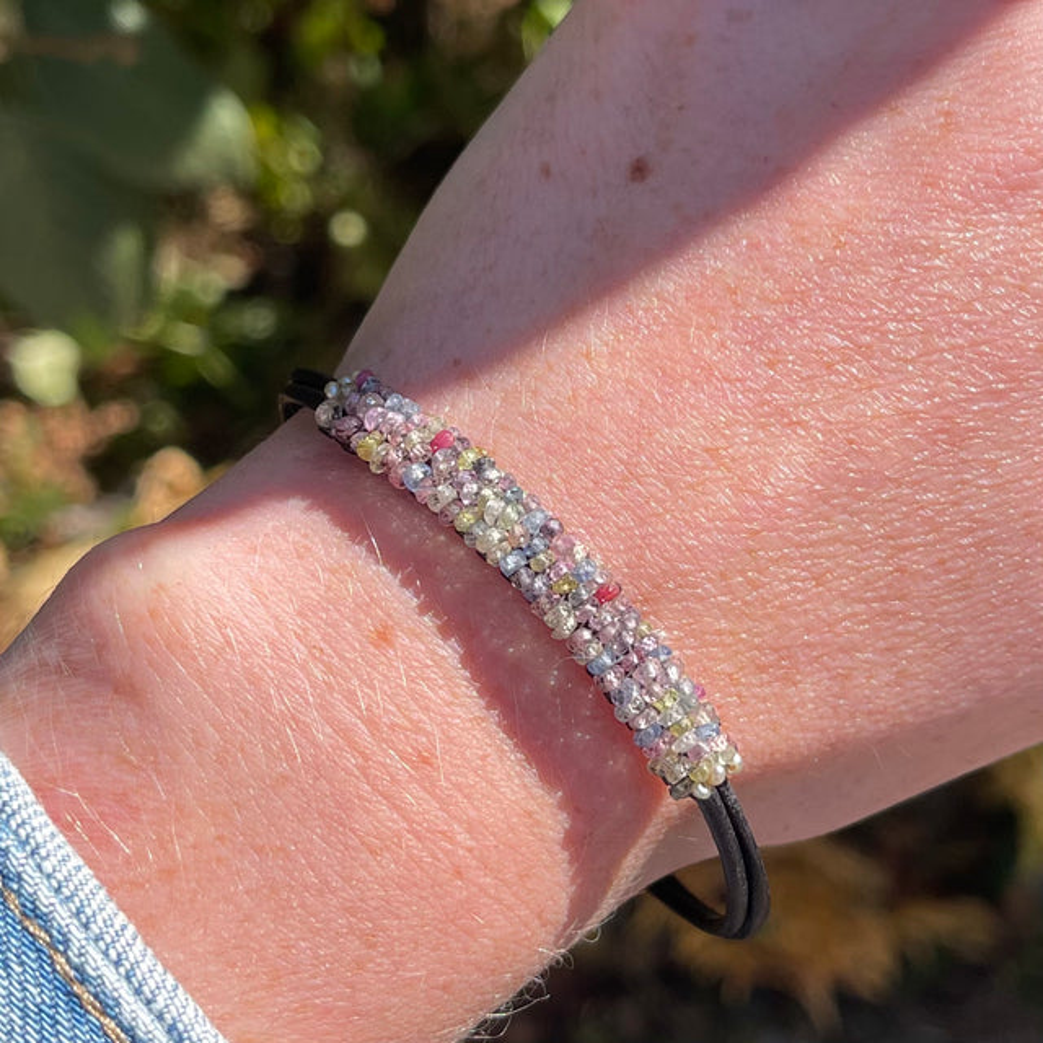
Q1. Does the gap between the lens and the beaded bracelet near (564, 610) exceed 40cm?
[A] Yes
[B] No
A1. [B]

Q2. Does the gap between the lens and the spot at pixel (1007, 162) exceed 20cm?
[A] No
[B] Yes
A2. [A]

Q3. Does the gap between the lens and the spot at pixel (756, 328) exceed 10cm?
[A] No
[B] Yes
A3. [B]

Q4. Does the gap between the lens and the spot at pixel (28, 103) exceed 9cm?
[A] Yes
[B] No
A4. [A]

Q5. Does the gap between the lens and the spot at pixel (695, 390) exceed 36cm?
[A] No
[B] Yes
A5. [A]

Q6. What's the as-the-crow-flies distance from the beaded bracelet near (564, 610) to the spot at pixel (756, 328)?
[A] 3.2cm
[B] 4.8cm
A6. [A]

